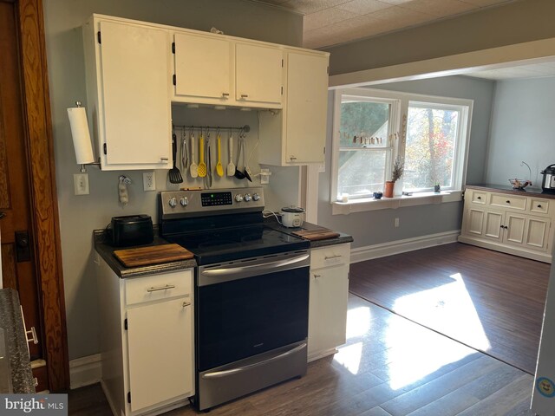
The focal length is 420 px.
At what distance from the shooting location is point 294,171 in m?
3.10

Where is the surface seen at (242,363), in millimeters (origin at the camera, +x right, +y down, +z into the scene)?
(-194, 859, 2322)

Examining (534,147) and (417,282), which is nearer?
(417,282)

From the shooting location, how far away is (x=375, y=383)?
2541 mm

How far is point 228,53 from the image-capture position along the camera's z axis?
93.5 inches

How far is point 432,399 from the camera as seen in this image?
2404 mm

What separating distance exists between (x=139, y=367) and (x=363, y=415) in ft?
3.93

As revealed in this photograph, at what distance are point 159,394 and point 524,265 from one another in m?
4.56

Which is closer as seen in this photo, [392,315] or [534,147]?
[392,315]

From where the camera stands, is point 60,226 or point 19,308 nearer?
point 19,308

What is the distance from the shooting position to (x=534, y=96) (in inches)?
220

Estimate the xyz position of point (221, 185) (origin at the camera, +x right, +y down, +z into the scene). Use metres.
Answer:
(-0.37, -0.15, 2.78)

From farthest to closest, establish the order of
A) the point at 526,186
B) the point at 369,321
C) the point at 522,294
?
the point at 526,186, the point at 522,294, the point at 369,321

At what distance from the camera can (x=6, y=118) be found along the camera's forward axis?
2145mm

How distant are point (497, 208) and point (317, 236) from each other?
4011 millimetres

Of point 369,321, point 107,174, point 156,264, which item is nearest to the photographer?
point 156,264

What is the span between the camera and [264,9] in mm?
2785

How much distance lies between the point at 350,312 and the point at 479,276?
1899 millimetres

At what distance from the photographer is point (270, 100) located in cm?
257

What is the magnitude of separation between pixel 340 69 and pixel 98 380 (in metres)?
3.14

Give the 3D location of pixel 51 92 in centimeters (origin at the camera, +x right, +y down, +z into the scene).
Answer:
(-118, -61, 221)

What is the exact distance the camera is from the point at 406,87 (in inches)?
199

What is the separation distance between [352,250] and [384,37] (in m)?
2.45
